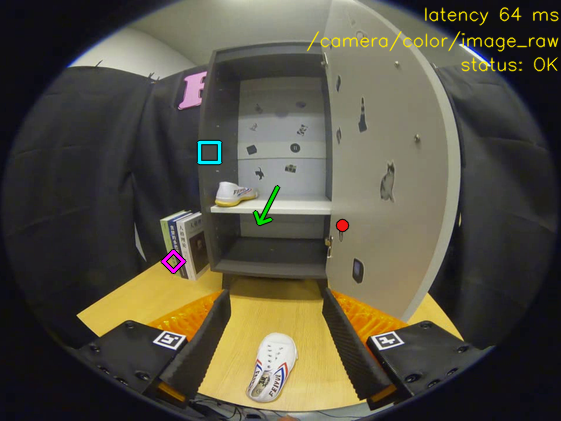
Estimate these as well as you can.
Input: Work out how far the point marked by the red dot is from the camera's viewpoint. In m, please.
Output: 0.350
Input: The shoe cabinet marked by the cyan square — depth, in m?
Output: 0.470
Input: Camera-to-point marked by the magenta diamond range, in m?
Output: 0.562
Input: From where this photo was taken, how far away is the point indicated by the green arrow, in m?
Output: 0.748
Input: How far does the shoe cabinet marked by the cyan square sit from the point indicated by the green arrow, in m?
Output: 0.379
